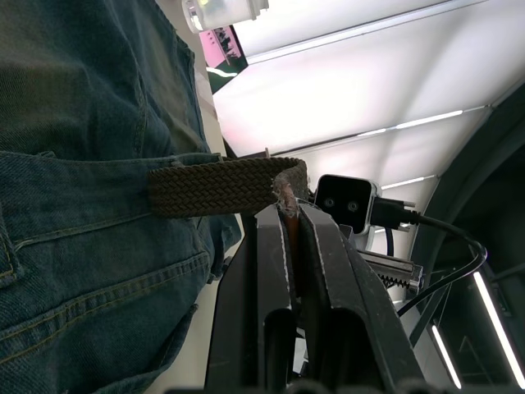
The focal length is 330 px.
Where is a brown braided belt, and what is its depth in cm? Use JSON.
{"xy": [243, 185], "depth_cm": 19.8}
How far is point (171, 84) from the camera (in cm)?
42.2
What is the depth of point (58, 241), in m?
0.152
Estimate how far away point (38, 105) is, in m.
0.168
